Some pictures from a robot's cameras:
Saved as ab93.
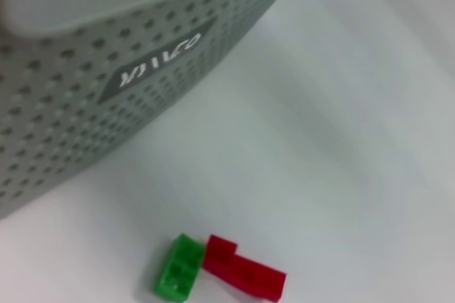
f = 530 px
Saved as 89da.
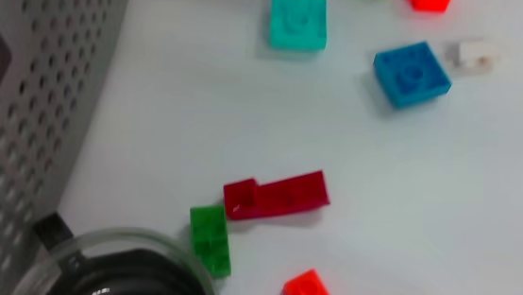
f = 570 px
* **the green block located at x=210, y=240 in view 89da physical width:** 1.6 centimeters.
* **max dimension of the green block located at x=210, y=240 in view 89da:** 3.2 centimeters.
